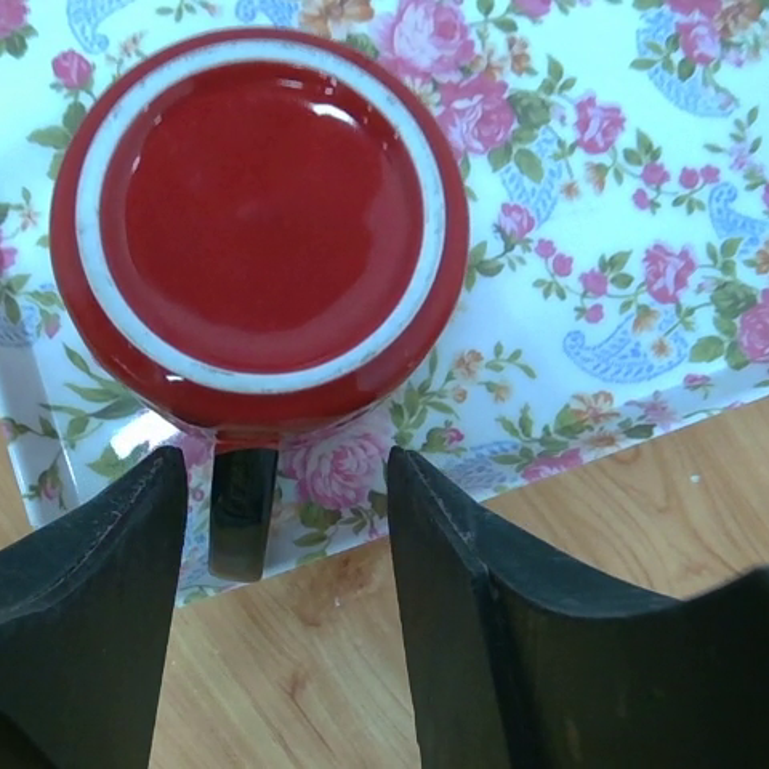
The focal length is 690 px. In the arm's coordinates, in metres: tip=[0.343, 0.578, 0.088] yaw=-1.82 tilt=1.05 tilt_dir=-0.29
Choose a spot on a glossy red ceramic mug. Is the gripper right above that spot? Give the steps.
Glossy red ceramic mug: at (258, 215)
Going straight down, the gripper lands at: (259, 465)
Gap right in the picture ≈ -0.001 m
Gap up in the picture ≈ 0.045 m
Picture right, in the arm's axes = (cos(yaw), sin(yaw)) = (cos(-1.82), sin(-1.82)) = (-0.247, -0.969)
Picture up, in the arm's axes = (-sin(yaw), cos(yaw)) = (0.969, -0.247)
Move = gap right × picture right + gap up × picture up = -0.001 × (-0.247, -0.969) + 0.045 × (0.969, -0.247) = (0.044, -0.010) m
Target = tip + move = (0.343, 0.578) + (0.044, -0.010) = (0.387, 0.568) m
Distance to move = √(0.044² + (-0.010)²) = 0.045 m
Lined up (within 0.02 m)? 0.045 ≥ 0.02, so no
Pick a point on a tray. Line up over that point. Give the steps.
Tray: at (721, 241)
Going straight down, the gripper lands at: (259, 465)
Gap right in the picture ≈ 0.150 m
Gap up in the picture ≈ 0.074 m
Picture right, in the arm's axes = (cos(yaw), sin(yaw)) = (cos(-1.82), sin(-1.82)) = (-0.247, -0.969)
Picture up, in the arm's axes = (-sin(yaw), cos(yaw)) = (0.969, -0.247)
Move = gap right × picture right + gap up × picture up = 0.150 × (-0.247, -0.969) + 0.074 × (0.969, -0.247) = (0.035, -0.164) m
Target = tip + move = (0.343, 0.578) + (0.035, -0.164) = (0.378, 0.414) m
Distance to move = √(0.035² + (-0.164)²) = 0.168 m
Lined up before the move (within 0.02 m)? 0.168 ≥ 0.02, so no
